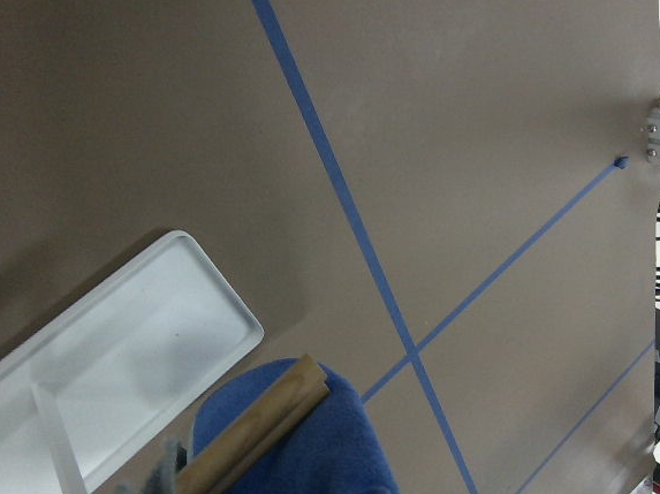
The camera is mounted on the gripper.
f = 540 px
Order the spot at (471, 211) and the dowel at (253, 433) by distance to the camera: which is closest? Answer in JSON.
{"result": "dowel at (253, 433)"}

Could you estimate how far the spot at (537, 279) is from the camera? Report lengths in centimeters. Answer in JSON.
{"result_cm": 58.5}

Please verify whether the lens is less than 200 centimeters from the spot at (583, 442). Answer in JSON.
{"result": true}

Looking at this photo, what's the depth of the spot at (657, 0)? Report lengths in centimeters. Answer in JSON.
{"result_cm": 52.4}

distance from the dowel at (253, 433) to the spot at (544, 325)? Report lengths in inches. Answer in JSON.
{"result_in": 20.5}

